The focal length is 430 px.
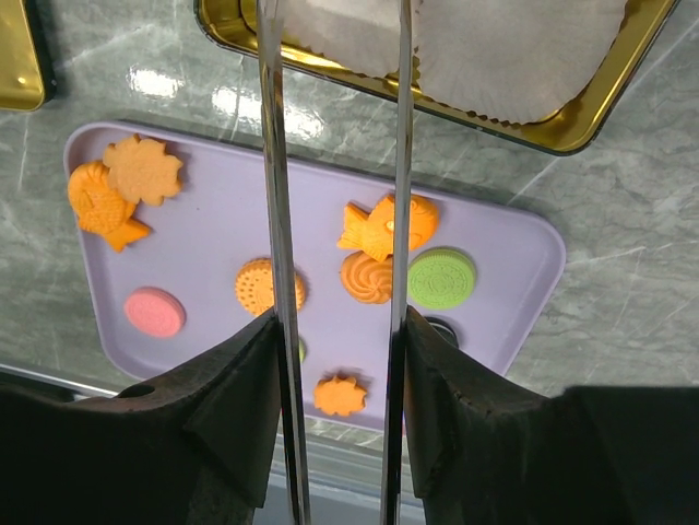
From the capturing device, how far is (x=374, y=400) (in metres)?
0.357

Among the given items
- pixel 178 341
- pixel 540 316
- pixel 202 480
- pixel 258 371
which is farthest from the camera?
pixel 178 341

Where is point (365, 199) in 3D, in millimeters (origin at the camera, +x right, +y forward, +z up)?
(5, 257, 36)

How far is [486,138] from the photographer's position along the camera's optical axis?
23.4 cm

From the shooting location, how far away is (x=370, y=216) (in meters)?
0.251

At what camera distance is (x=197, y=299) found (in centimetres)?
31.7

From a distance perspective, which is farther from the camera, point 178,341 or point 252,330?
point 178,341

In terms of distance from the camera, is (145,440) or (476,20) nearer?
(145,440)

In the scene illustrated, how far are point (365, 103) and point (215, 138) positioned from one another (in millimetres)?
90

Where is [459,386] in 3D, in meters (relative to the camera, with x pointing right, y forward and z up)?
(0.019, 0.078, -0.023)

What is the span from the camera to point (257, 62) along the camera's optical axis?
0.737ft

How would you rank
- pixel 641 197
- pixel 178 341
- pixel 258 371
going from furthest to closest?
pixel 178 341, pixel 641 197, pixel 258 371

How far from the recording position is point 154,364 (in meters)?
0.364

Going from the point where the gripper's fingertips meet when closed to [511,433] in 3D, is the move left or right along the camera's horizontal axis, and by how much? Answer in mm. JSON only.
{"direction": "right", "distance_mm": 22}

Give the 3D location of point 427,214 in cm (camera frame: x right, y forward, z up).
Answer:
(4.0, 24.3, 2.6)

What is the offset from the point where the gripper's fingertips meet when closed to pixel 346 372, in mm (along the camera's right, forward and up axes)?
(-3, 192, -70)

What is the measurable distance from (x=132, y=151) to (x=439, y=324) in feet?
0.725

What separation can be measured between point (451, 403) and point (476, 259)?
0.214 metres

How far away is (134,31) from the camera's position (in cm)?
22.2

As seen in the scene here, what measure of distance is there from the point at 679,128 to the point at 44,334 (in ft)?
1.559

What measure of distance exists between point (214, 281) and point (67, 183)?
0.113m

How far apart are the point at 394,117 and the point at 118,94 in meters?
0.157

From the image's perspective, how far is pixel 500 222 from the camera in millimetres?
256

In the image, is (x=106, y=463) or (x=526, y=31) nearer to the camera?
(x=106, y=463)

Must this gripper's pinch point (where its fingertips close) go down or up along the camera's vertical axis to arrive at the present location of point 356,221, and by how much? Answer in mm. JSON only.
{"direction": "up", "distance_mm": 41}

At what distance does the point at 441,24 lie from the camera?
7.62 inches

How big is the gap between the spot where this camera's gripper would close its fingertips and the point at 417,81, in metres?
0.122
